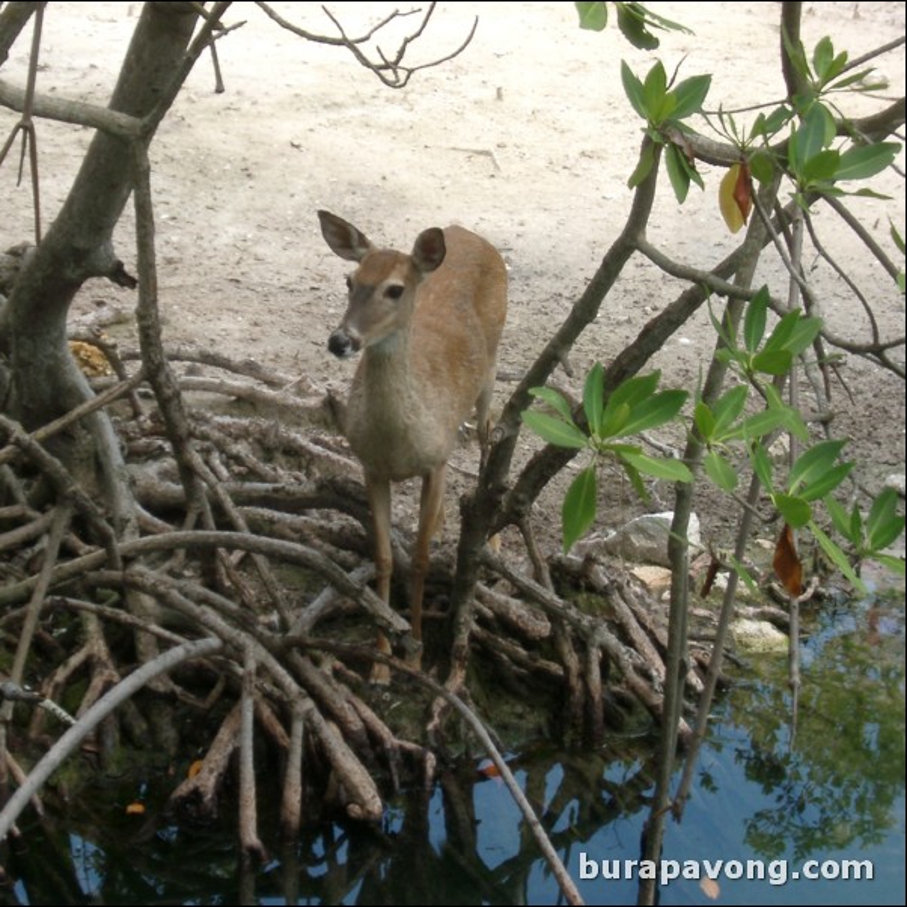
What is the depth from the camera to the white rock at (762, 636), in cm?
627.3
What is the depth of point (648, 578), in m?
6.62
